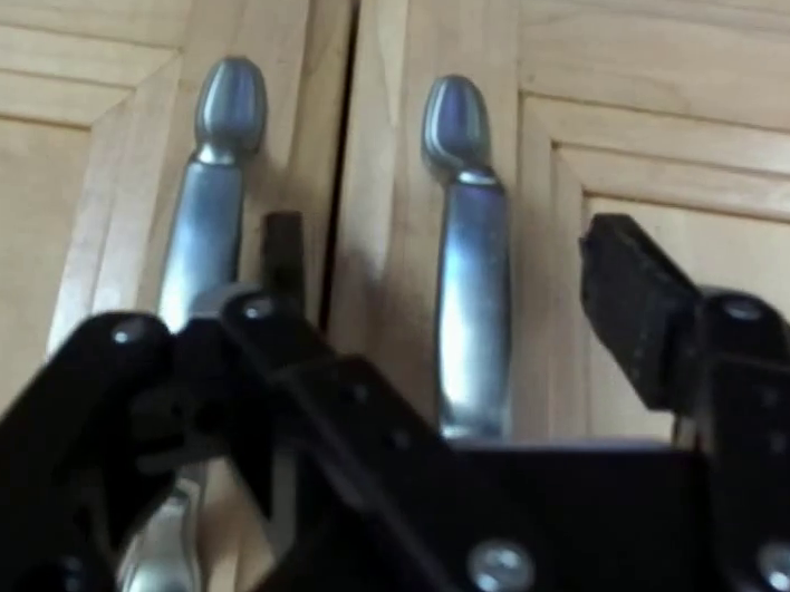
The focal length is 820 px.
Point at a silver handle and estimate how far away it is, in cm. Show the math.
Position in the image: (471, 300)
Endpoints: (439, 259), (509, 255)
Apparent size = √((509 - 439)² + (259 - 255)²) = 70 px
Real size ≈ 1.3 cm
Distance = focal length × real size / apparent size = 820 × 1.3 / 70 = 15.2 cm
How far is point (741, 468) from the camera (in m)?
0.082
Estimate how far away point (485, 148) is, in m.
0.184
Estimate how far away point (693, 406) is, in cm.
10.3
